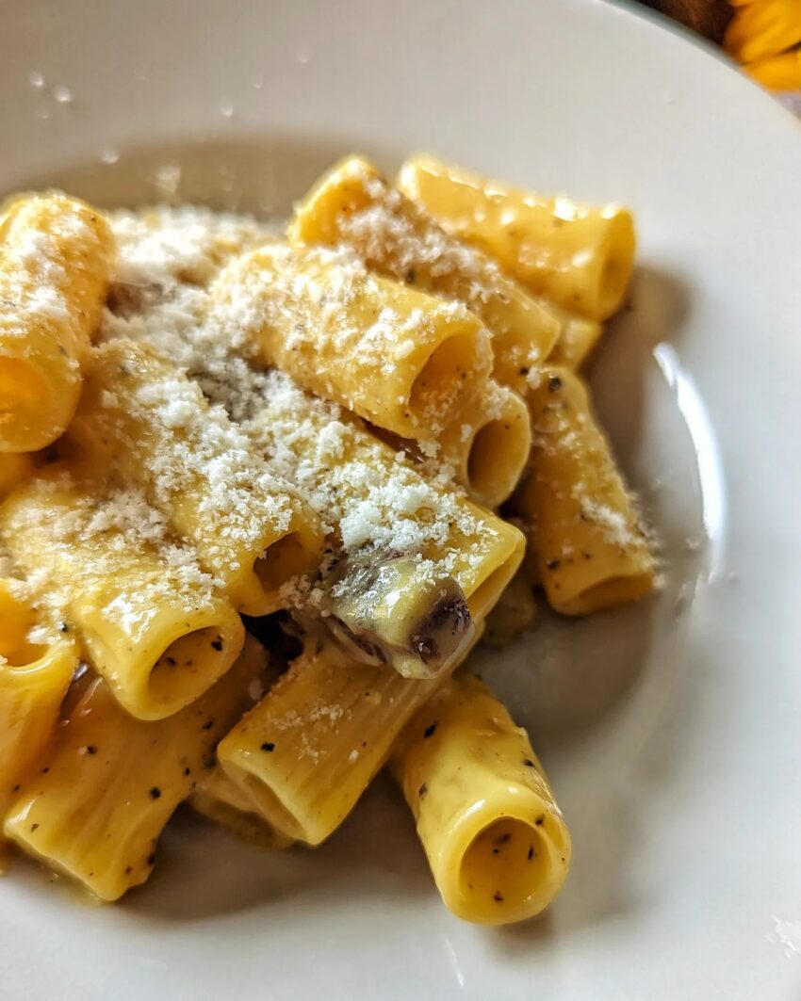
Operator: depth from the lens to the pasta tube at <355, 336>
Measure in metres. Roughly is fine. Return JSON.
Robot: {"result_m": 0.20}
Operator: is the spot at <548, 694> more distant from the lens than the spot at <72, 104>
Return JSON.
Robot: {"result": false}
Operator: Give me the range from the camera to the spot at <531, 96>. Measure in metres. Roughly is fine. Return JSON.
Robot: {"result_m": 0.25}
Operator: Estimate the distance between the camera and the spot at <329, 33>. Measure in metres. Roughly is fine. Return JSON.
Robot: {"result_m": 0.26}
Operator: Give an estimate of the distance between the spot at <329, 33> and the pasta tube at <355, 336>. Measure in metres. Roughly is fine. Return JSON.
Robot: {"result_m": 0.09}
